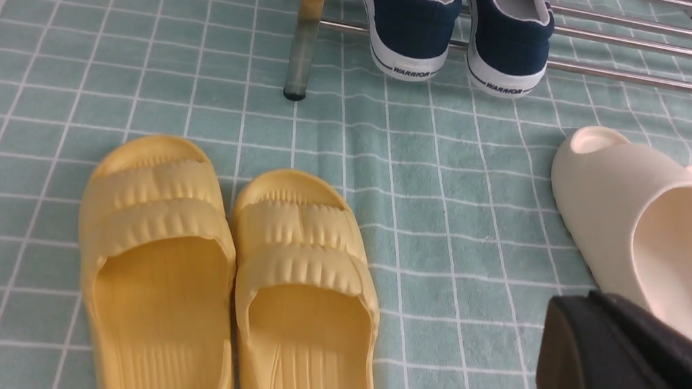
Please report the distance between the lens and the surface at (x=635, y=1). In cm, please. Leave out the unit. 80.2
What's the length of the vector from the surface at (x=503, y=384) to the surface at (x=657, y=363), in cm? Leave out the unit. 38.3
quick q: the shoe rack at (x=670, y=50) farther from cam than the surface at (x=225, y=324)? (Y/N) Y.
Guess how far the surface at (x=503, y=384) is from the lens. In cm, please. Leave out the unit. 45.2
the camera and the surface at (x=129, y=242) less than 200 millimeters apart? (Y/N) N.
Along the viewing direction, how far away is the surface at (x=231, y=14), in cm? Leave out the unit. 64.6
